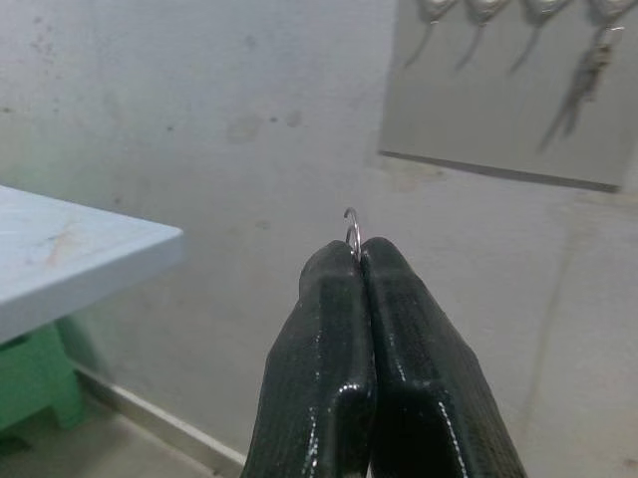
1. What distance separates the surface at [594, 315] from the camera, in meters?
about 0.509 m
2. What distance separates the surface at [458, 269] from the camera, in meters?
about 0.575 m
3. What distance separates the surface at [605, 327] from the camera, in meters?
about 0.507 m
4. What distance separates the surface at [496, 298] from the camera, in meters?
about 0.561 m
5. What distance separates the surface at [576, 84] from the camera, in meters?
about 0.439 m
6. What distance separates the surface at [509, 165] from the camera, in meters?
about 0.502 m
